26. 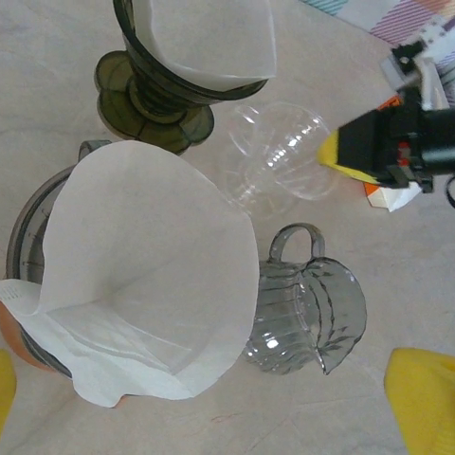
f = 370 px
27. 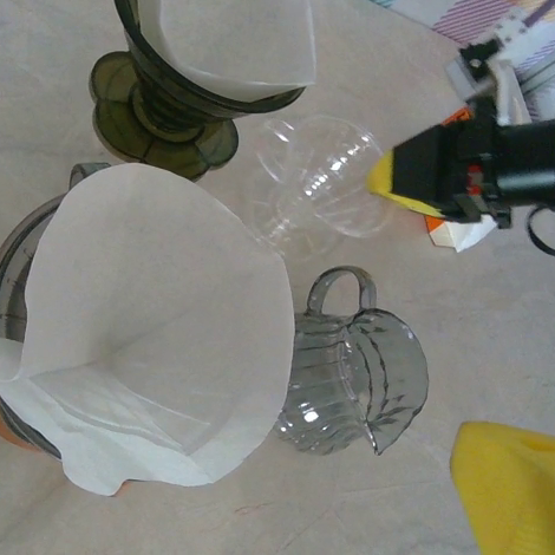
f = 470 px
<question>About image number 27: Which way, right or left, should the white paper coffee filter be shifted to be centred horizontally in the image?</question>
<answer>right</answer>
